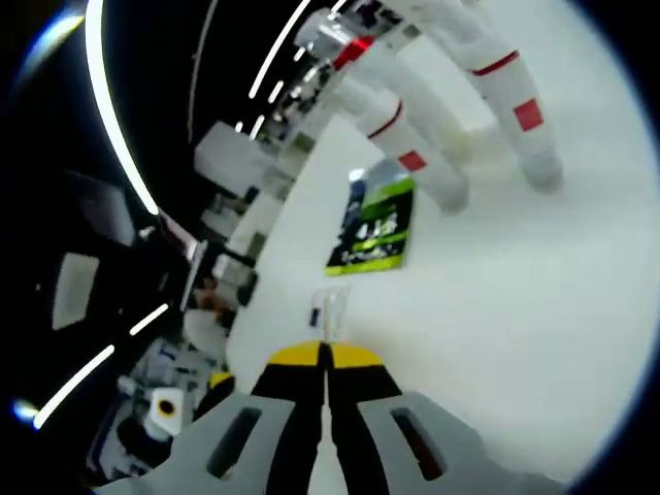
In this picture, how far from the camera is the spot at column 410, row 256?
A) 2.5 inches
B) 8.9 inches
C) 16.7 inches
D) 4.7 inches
B
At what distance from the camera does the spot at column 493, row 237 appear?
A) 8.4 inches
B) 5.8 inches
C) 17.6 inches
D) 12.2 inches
B
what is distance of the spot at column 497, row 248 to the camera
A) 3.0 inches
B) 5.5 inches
B
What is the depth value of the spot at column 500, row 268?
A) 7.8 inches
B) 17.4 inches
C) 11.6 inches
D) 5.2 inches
D
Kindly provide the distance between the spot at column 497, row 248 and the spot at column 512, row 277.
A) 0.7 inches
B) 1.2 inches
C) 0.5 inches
B
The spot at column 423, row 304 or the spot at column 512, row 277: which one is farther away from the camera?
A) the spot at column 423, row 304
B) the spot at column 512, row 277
A
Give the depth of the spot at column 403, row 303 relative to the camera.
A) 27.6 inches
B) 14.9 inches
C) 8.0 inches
C
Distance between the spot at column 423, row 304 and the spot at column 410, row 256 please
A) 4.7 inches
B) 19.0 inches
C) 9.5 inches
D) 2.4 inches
D
